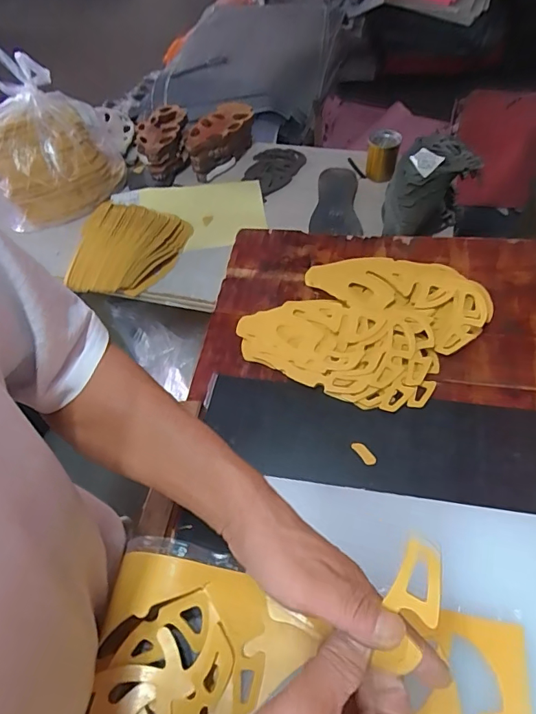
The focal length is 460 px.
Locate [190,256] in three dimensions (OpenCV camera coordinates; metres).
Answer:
(-0.167, -0.217, 0.986)

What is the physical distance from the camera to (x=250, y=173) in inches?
46.08

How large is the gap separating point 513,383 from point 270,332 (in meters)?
0.33

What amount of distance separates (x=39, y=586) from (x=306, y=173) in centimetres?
112.3

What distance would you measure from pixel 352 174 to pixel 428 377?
2.252 ft

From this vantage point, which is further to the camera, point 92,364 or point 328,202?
point 328,202

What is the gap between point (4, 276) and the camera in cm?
30.7

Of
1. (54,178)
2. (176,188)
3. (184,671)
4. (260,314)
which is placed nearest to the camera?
(184,671)

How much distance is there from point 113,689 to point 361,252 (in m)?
0.66

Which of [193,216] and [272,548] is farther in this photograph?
[193,216]

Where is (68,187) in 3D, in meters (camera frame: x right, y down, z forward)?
(-0.452, -0.383, 1.035)

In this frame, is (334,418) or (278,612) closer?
(278,612)

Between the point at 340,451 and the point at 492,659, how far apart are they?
24.9cm

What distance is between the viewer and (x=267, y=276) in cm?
76.0

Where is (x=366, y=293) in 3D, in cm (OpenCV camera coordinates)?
(14.6, -9.5, 67.9)

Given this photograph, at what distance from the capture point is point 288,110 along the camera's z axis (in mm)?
1628

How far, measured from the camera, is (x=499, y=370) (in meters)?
0.61

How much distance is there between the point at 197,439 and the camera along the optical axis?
0.35 meters

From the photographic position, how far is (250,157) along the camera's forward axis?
1195 millimetres

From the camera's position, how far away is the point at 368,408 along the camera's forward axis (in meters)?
0.59

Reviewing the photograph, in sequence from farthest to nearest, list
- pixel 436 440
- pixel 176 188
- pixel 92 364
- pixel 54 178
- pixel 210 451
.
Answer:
pixel 176 188, pixel 54 178, pixel 436 440, pixel 92 364, pixel 210 451

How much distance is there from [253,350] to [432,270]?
30.7 centimetres

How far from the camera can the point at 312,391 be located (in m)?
0.61
